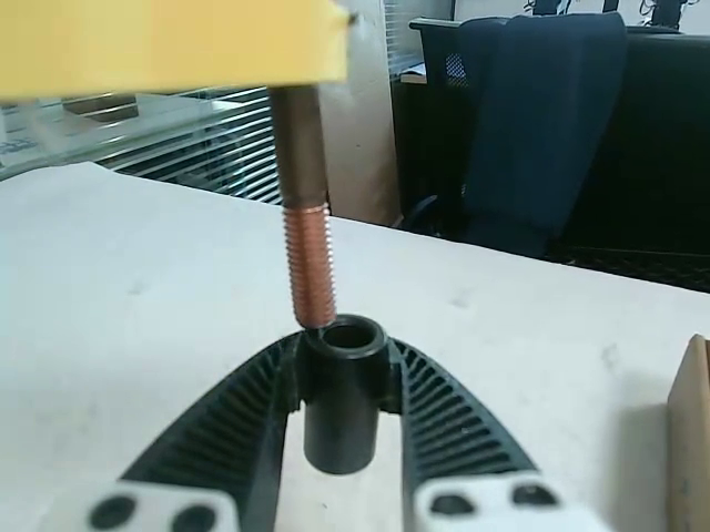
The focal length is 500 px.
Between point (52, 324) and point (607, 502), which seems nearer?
point (607, 502)

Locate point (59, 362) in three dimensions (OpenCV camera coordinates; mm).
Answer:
(-201, 63, 330)

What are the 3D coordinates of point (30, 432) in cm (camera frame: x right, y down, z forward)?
(-18.7, 9.3, 27.9)

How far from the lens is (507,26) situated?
0.463m

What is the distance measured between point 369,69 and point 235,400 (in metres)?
1.522

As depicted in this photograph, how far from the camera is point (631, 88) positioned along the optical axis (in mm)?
474

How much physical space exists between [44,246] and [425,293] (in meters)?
0.360

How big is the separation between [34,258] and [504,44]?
470 mm

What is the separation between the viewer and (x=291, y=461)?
0.262 meters

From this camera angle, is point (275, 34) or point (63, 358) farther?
point (63, 358)

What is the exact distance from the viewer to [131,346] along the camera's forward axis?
0.346 metres

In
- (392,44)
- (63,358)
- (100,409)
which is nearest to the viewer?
(100,409)

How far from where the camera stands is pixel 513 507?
7.5cm

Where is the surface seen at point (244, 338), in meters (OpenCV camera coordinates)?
(-0.085, 0.051, 0.352)

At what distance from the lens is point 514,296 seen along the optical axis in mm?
398

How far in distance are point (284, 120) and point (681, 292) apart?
413mm

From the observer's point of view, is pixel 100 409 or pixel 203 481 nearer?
pixel 203 481

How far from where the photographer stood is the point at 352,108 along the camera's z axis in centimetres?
143.8

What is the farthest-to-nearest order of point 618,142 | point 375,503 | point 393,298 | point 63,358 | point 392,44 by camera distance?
1. point 392,44
2. point 618,142
3. point 393,298
4. point 63,358
5. point 375,503

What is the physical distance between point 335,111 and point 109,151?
0.646 metres

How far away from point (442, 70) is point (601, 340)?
36.6 cm

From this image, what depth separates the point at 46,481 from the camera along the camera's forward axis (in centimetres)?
25.2

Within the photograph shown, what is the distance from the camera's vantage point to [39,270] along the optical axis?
43.4 centimetres
